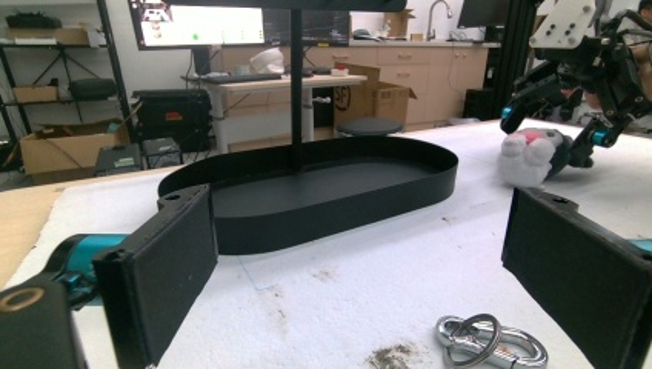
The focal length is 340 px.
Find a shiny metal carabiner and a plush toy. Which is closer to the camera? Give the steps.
Shiny metal carabiner: at (475, 331), depth ≈ 16.5 cm
Plush toy: at (535, 149), depth ≈ 32.8 cm
Depths: 16.5 < 32.8
Closer to the camera: shiny metal carabiner
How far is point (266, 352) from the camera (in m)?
0.162
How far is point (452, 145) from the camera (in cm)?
50.7
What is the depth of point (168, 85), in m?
2.766
